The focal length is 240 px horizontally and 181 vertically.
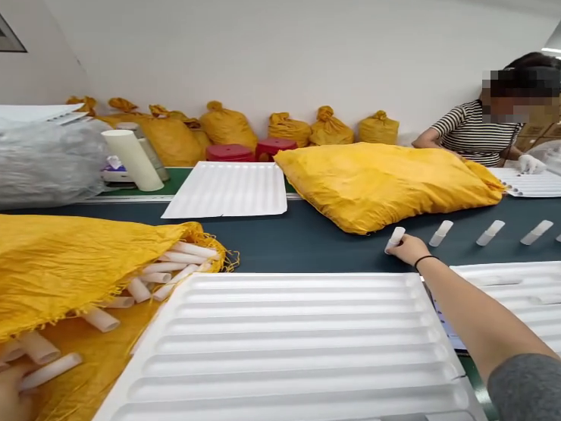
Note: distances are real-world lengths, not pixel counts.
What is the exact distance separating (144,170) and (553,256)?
119.8cm

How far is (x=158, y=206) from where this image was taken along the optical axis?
32.18 inches

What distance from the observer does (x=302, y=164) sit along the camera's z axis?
692 millimetres

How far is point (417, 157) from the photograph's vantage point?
25.09 inches

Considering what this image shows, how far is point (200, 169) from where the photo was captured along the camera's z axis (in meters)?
0.950

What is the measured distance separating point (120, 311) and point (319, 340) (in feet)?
1.096

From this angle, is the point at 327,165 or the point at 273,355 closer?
the point at 273,355

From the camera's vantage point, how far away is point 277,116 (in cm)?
225.3

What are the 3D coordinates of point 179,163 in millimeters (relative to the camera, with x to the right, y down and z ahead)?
(-680, -438, 1922)

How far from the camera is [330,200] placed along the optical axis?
598mm

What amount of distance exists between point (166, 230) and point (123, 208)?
1.307 feet

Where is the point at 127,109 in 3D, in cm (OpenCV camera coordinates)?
(-112.3, -102.7, 218.6)

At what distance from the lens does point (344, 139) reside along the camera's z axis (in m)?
2.134

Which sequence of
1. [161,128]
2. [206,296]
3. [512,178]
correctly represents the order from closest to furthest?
[206,296] < [512,178] < [161,128]

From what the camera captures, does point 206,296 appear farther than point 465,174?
No

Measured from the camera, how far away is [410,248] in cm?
43.9

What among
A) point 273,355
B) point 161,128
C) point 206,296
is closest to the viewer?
point 273,355

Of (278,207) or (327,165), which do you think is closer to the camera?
(327,165)

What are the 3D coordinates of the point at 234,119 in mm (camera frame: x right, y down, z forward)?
(-355, -1001, 2154)

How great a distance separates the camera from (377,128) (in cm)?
197.5

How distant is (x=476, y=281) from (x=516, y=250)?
28.2 cm

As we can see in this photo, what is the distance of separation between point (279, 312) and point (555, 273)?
0.604 metres

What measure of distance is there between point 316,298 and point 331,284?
0.138 ft
